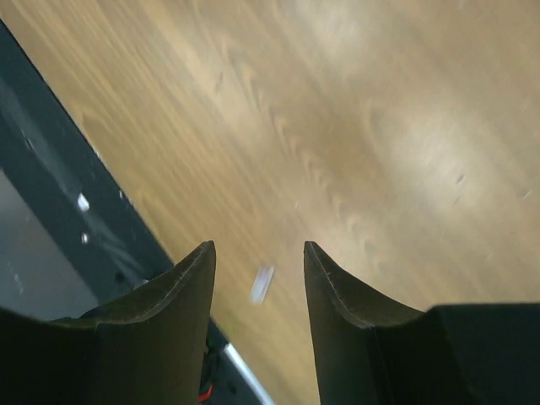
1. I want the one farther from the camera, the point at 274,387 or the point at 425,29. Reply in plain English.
The point at 274,387 is deeper.
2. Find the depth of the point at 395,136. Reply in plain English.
Estimated at 0.277m.
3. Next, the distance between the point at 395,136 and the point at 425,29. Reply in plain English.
Close to 0.083m.
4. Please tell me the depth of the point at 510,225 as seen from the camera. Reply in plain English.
It's about 0.269m away.
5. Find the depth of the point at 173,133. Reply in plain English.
Its depth is about 0.330m.
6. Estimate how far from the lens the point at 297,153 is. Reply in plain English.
0.302m.
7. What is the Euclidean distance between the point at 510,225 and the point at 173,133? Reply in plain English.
They're about 0.314m apart.
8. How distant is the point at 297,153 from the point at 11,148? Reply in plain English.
0.344m or so.
